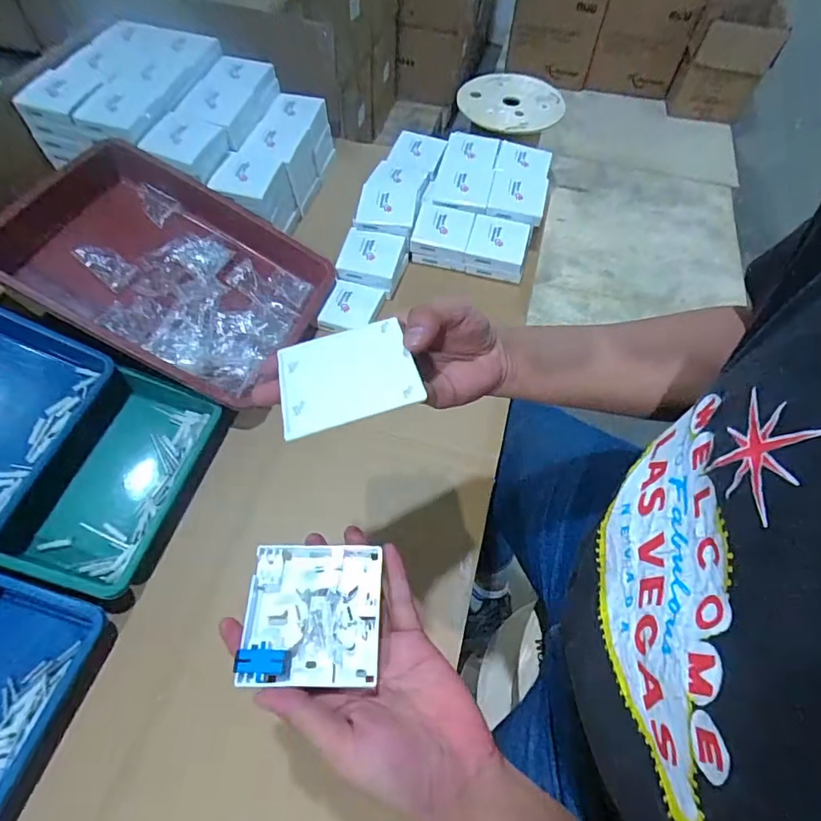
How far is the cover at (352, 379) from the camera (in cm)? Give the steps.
Opposite edges: (280, 402), (414, 362)
Physical size ≈ 9.0 cm
Size in pixels = √((414 - 280)² + (402 - 362)²) = 140 px
Focal length ≈ 490 px
Distance = focal length · physical size / size in pixels = 490 · 9.0 / 140 = 31.5 cm
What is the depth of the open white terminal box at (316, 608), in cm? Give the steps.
Opposite edges: (243, 617), (380, 617)
Physical size ≈ 9.1 cm
Size in pixels = 380 - 243 = 137 px
Distance = focal length · physical size / size in pixels = 490 · 9.1 / 137 = 32.5 cm
